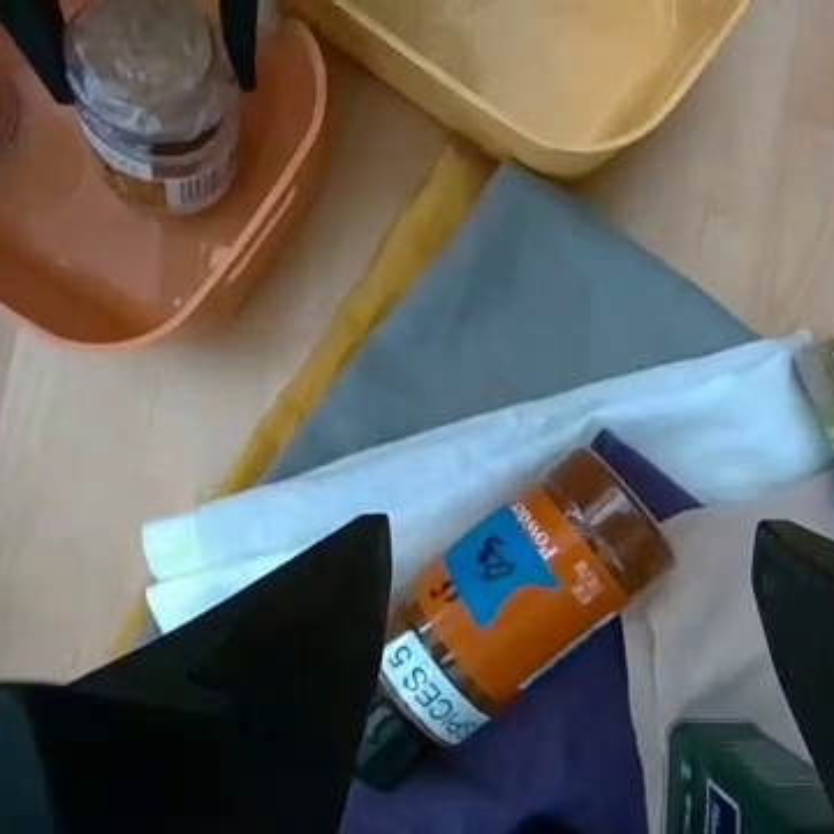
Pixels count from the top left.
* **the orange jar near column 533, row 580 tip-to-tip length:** 8.3 centimeters
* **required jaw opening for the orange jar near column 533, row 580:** 4.1 centimeters
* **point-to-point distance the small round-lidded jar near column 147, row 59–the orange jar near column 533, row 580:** 16.2 centimeters
